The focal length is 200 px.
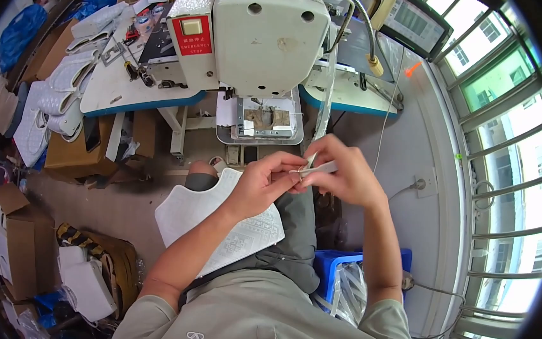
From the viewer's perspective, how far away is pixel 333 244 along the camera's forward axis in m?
1.02

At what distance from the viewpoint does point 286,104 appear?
1.279ft

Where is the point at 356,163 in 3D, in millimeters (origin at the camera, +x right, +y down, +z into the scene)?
(126, -9, 271)

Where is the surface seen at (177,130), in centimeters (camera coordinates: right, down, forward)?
(-52.2, -22.1, 101.1)

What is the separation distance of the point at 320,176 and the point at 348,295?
45.1 centimetres

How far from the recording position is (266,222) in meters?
0.52

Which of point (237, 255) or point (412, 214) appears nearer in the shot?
point (237, 255)

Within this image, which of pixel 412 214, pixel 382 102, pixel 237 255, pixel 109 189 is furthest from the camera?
pixel 109 189

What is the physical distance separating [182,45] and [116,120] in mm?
666

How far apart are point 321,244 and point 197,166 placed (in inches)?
31.37

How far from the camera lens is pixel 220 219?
0.31 metres

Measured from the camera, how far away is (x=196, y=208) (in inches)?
18.99

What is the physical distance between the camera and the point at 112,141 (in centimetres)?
56.7

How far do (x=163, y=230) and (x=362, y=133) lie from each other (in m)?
1.08

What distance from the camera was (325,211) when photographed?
119.4cm

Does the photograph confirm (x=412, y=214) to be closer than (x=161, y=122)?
Yes

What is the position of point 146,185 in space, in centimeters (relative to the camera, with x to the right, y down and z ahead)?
(-74.4, 9.0, 101.7)

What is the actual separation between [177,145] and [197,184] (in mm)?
573

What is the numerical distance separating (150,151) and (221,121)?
826mm

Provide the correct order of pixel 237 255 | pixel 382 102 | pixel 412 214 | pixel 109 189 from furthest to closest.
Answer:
1. pixel 109 189
2. pixel 382 102
3. pixel 412 214
4. pixel 237 255

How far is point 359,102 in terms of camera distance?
582 mm

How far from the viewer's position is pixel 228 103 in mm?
365
